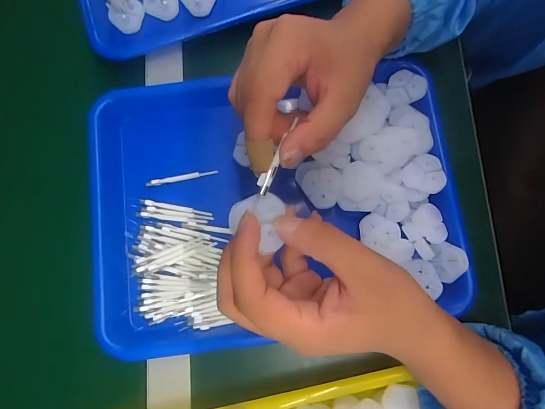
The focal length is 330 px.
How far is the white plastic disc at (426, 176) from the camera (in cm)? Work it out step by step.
Endpoints: (400, 176), (445, 176)
Physical size: about 4.2 cm
Size in pixels = 445 - 400 = 45 px
Depth = focal length * physical size / size in pixels = 330 * 4.2 / 45 = 30.8 cm
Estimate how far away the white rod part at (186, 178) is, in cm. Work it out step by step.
Endpoints: (145, 184), (218, 171)
Physical size: about 7.3 cm
Size in pixels = sqrt((218 - 145)^2 + (184 - 171)^2) = 74 px
Depth = focal length * physical size / size in pixels = 330 * 7.3 / 74 = 32.6 cm
